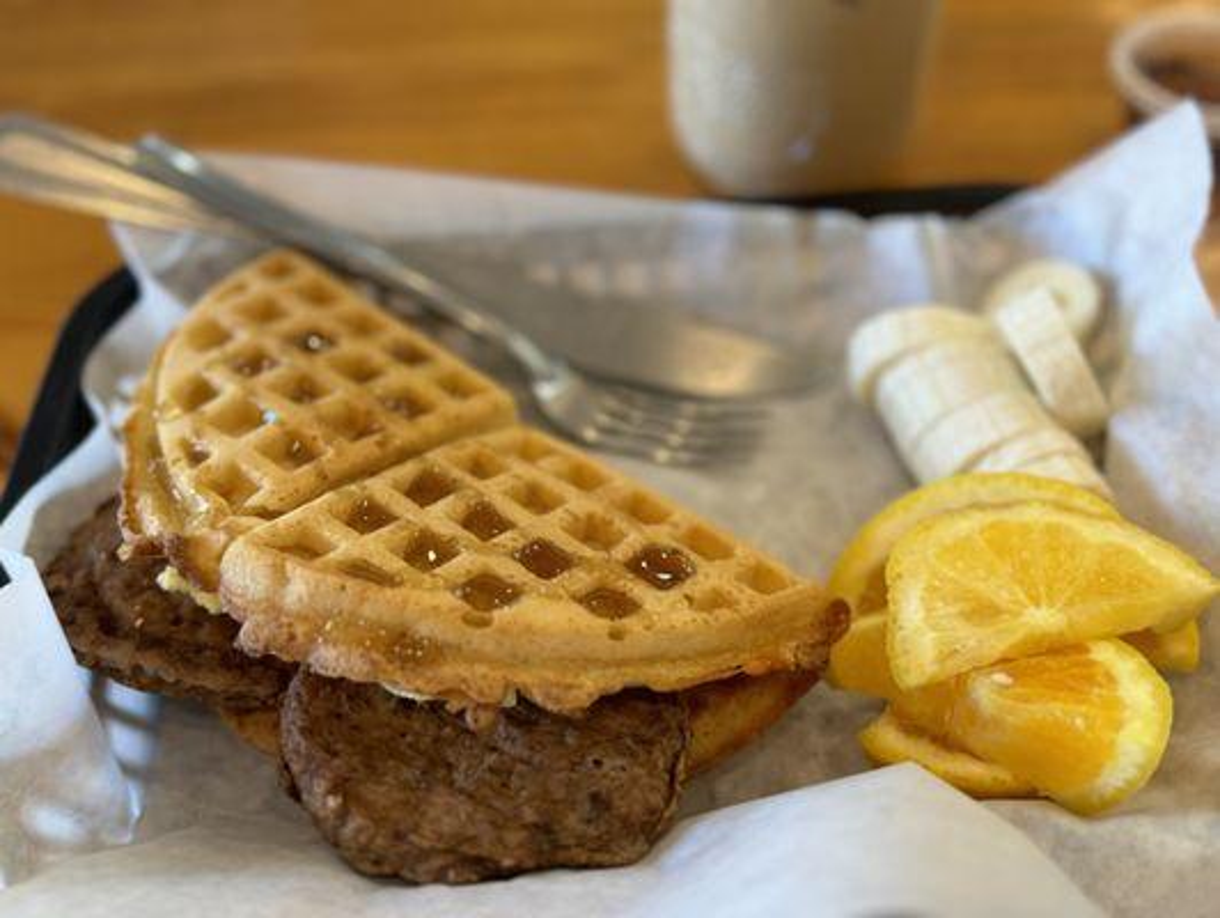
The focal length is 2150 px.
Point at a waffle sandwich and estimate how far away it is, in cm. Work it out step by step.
Pixel: (434, 590)
Edge pixels: (131, 411), (723, 756)
Span in pixels = √((723 - 131)² + (756 - 411)²) = 685 px
True span ≈ 14.1 cm
Distance = focal length × true span / span in pixels = 2150 × 14.1 / 685 = 44.3 cm
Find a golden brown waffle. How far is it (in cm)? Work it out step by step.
Pixel: (514, 584)
Edge pixels: (225, 565), (840, 616)
Span in pixels = √((840 - 225)² + (616 - 565)²) = 617 px
True span ≈ 12.7 cm
Distance = focal length × true span / span in pixels = 2150 × 12.7 / 617 = 44.3 cm
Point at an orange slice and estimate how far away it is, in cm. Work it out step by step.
Pixel: (1028, 586)
Edge pixels: (890, 604), (1202, 568)
Span in pixels = √((1202 - 890)² + (604 - 568)²) = 314 px
True span ≈ 6.6 cm
Distance = focal length × true span / span in pixels = 2150 × 6.6 / 314 = 45.2 cm
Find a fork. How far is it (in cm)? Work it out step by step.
Pixel: (540, 366)
Edge pixels: (136, 145), (732, 457)
Span in pixels = √((732 - 136)² + (457 - 145)²) = 673 px
True span ≈ 17.6 cm
Distance = focal length × true span / span in pixels = 2150 × 17.6 / 673 = 56.2 cm
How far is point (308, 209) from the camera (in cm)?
59.0
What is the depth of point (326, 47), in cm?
72.9
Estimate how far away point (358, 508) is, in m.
0.461
